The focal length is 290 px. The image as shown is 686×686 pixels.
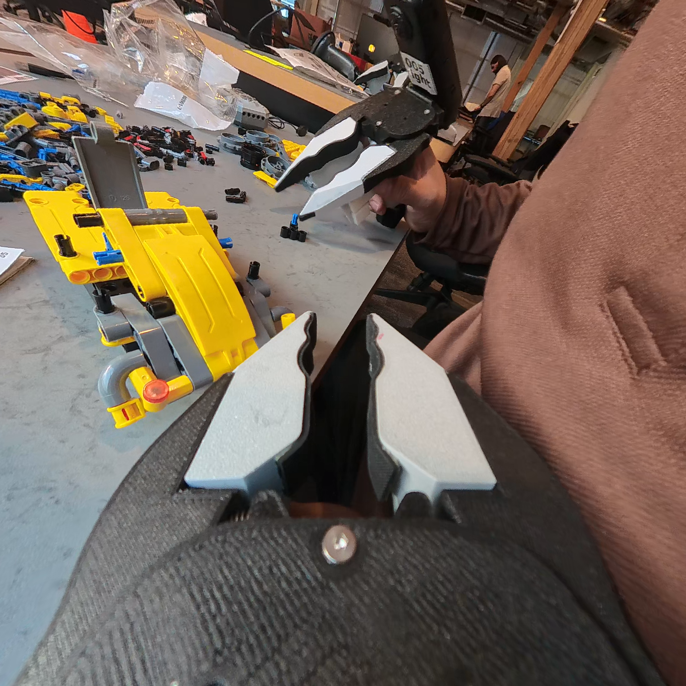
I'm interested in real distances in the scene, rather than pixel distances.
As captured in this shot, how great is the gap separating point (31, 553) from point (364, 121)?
14.06 inches

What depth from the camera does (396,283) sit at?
1699 mm

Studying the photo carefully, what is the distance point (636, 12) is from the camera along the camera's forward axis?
13.487 ft

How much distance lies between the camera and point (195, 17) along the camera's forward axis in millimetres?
2401

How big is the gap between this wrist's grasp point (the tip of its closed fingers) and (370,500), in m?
0.11

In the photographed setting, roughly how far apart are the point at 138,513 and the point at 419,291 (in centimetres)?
134.7

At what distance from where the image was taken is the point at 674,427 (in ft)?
0.25

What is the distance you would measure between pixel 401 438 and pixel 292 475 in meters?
0.03

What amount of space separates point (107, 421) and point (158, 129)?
36.4 centimetres

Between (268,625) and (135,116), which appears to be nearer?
(268,625)

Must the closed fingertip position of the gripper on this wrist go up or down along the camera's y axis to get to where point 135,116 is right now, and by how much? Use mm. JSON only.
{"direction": "up", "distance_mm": 271}

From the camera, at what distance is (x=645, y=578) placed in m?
0.07

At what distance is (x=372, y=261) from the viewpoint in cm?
28.7

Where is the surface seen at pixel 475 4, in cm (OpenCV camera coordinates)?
(229.2, -585.6, 498.4)

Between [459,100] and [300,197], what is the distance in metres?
0.19

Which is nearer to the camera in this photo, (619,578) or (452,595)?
(452,595)

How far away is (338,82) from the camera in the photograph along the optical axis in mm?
651

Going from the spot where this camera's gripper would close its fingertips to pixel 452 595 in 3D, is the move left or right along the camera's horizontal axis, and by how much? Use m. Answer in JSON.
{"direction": "right", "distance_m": 0.017}

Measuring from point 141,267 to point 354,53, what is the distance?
6.83 metres

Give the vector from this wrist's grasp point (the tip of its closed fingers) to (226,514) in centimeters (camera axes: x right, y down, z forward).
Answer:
(-2.3, 5.0, -9.4)

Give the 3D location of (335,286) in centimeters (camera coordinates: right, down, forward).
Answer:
(-0.6, -4.6, 23.3)

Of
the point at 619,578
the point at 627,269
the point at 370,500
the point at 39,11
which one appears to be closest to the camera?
the point at 619,578

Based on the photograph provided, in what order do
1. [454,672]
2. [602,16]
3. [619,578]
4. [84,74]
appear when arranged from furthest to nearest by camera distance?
[602,16] > [84,74] > [619,578] > [454,672]

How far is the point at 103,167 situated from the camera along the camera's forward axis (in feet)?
0.47

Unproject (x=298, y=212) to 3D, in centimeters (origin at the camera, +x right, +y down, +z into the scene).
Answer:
(-4.9, -14.3, 31.4)

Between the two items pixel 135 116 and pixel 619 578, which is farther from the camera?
pixel 135 116

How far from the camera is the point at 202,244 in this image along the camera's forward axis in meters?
0.13
